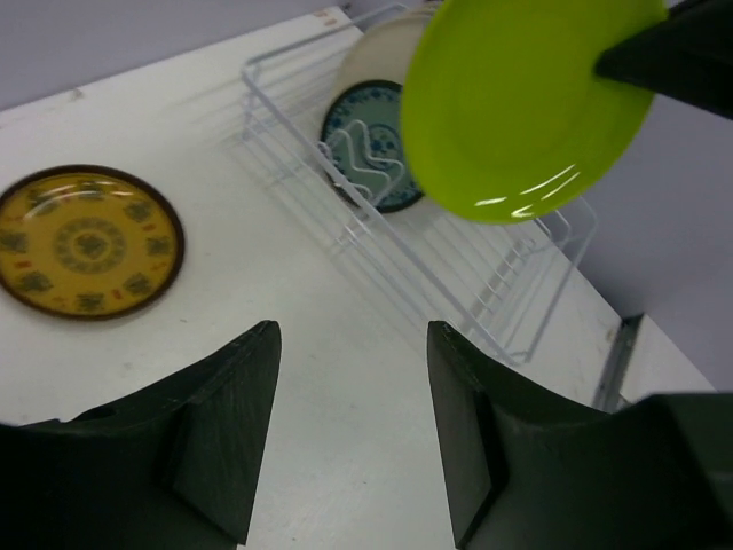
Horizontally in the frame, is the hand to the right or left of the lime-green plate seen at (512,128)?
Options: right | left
left
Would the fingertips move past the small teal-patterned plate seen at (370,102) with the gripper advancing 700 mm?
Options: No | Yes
Yes
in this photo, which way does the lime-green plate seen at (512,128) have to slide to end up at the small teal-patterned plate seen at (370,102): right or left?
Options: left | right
left
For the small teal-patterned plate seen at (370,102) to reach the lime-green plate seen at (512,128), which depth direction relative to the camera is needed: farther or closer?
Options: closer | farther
closer
